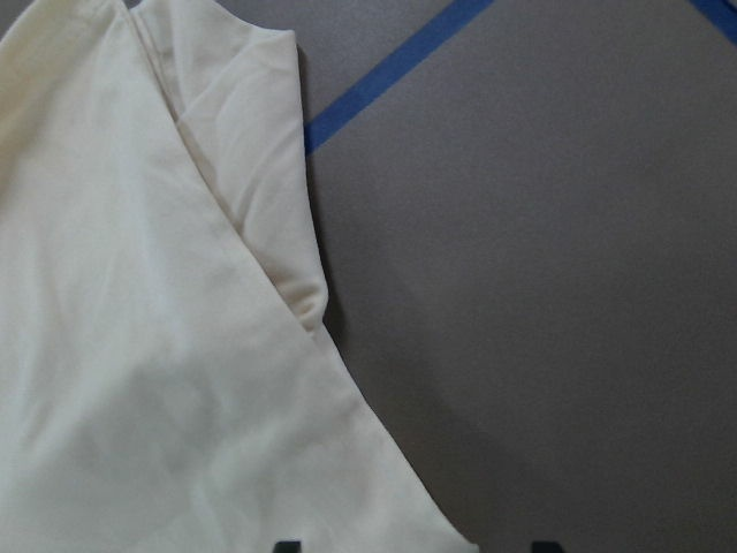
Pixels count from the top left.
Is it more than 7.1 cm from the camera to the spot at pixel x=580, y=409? yes
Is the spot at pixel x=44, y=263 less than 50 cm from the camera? yes
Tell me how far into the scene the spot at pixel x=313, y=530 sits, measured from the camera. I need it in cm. 18.0 cm
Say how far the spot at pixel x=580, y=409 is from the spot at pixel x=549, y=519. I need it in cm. 3.6 cm
